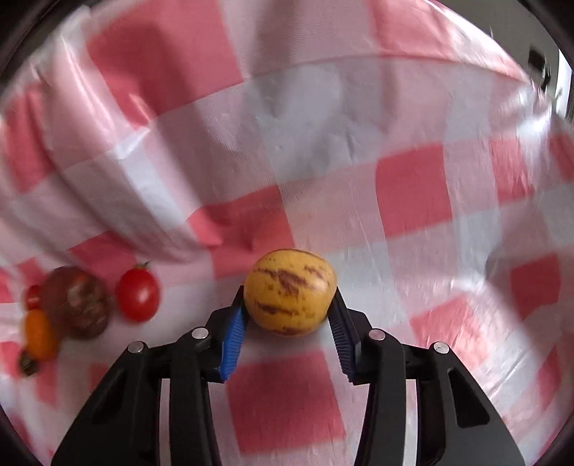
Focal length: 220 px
<question>If the yellowish fruit at (290, 288) were moved slightly leftward in the frame, would it get farther from the small red tomato at (138, 288) in the image?</question>
<answer>no</answer>
<question>Moving sideways, through which edge could the small red tomato at (138, 288) leave the frame after the shorter trip: left or right?</question>
<answer>left</answer>
<question>Which way, left or right, should the pink-and-white checked cloth at (194, 136) be pushed, as seen from the camera, to bring it to the middle of the picture?</question>
<answer>right</answer>
